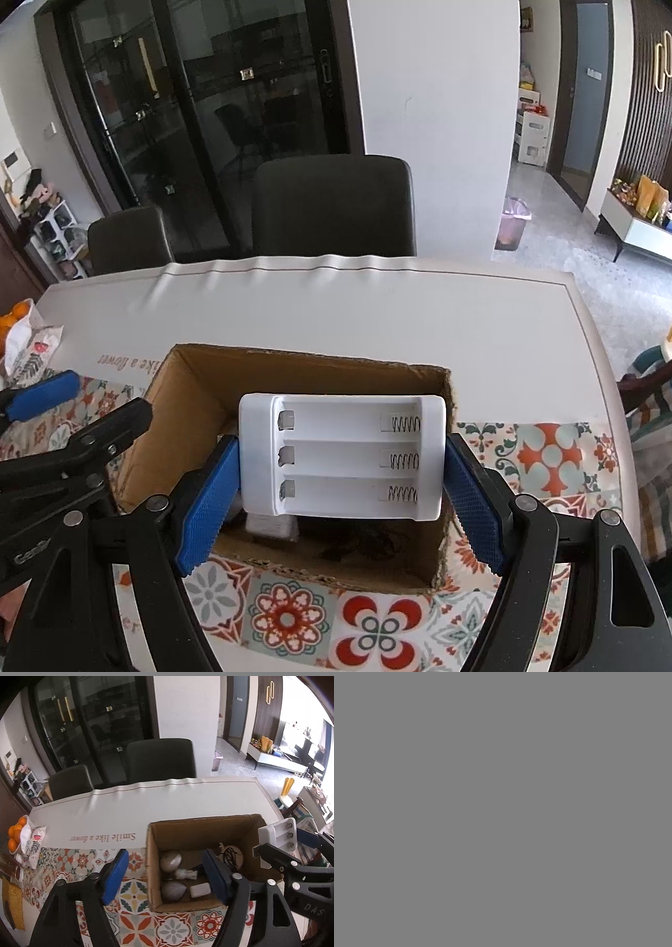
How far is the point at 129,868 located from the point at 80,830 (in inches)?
9.85

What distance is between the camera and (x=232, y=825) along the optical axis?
0.771ft

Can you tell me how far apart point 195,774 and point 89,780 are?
21.75 inches

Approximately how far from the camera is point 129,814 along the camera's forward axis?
433 millimetres

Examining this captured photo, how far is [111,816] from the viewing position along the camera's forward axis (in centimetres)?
43.1

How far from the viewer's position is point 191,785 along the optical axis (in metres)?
0.498

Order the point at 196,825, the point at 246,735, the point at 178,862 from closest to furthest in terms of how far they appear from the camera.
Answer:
the point at 196,825, the point at 178,862, the point at 246,735

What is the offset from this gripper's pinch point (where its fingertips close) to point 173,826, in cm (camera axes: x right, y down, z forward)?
(1.4, -2.0, 9.4)

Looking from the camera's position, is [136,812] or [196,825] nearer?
[196,825]

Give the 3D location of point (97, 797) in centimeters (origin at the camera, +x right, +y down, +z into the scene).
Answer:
(-30.0, -8.9, 50.2)

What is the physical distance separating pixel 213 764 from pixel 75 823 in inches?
71.14

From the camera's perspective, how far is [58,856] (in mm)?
340

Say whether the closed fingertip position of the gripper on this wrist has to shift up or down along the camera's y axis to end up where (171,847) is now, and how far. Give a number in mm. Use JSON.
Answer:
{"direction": "down", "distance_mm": 37}

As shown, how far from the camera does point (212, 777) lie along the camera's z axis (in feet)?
1.723

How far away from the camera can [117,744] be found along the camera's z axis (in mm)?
1171

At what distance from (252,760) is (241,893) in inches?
103.88

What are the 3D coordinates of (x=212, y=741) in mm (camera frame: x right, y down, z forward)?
(493, -810, 1122)

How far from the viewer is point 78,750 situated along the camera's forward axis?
114.8 cm

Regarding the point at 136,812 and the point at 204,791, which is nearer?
the point at 136,812

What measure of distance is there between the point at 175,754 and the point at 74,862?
65.2cm

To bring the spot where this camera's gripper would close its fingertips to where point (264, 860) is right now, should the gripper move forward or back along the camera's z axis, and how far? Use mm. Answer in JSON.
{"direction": "back", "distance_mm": 27}

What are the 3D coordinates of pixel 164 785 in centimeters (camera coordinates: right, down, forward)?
(-0.4, -13.2, 50.7)

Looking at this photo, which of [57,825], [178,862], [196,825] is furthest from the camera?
[57,825]

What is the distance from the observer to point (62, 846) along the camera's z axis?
36.6 cm

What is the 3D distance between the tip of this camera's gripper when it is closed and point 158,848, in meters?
0.178

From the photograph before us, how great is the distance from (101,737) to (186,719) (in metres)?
0.901

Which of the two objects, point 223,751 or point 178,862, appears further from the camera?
point 223,751
